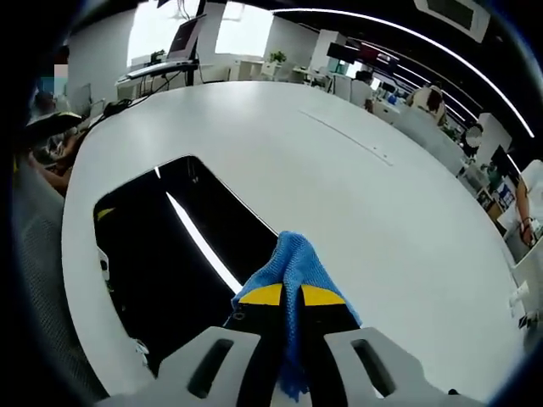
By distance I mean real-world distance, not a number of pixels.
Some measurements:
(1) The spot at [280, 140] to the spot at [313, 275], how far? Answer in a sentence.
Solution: As the crow flies, the spot at [280, 140] to the spot at [313, 275] is 247mm.
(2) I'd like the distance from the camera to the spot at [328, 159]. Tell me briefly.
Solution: The scene depth at the spot at [328, 159] is 287mm.
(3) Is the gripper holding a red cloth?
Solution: No, the cloth in the gripper is blue.
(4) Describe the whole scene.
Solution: A wide-angle view shows a large white table with a shiny black rectangular panel on it, and a gripper with yellow and black tips holding a blue cloth. Around the table is an office with people, a laptop on a stand, screens and bright windows. Strips of light run across the dark ceiling.
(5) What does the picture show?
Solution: A gripper holds a blue cloth over a white table beside a glossy black panel, in an office.
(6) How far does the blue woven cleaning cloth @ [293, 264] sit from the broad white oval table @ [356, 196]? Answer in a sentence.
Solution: The actual distance between the broad white oval table @ [356, 196] and the blue woven cleaning cloth @ [293, 264] is close to 162mm.
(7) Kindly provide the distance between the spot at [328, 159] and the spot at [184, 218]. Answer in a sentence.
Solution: Going straight from the spot at [328, 159] to the spot at [184, 218] covers 237mm.
